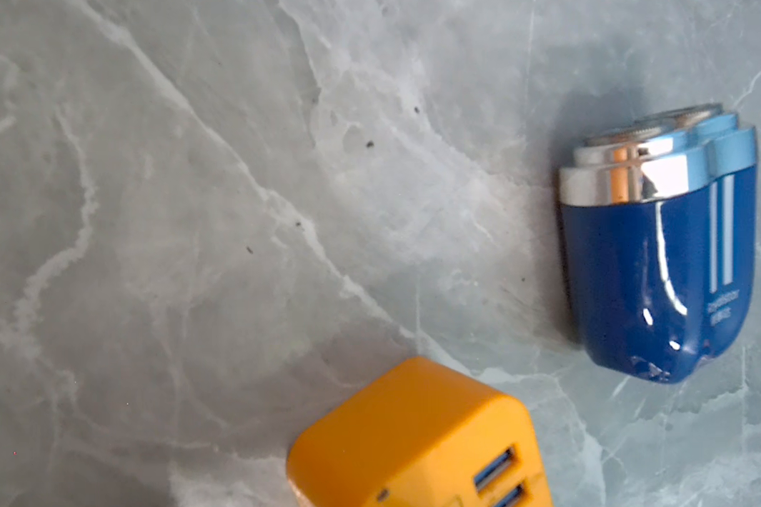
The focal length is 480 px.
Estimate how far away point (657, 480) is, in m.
0.189
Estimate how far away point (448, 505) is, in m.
0.097
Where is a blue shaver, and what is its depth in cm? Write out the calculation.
Location: (657, 184)
Endpoints: (564, 243), (754, 243)
Apparent size = 754 - 564 = 190 px
Physical size: about 5.1 cm
Depth = focal length * physical size / apparent size = 480 * 5.1 / 190 = 12.9 cm
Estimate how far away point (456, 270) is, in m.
0.133
